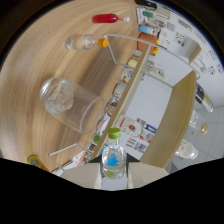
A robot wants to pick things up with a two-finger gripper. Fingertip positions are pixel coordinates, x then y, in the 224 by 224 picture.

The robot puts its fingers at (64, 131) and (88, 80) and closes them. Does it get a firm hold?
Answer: Yes

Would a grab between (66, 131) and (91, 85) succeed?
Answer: Yes

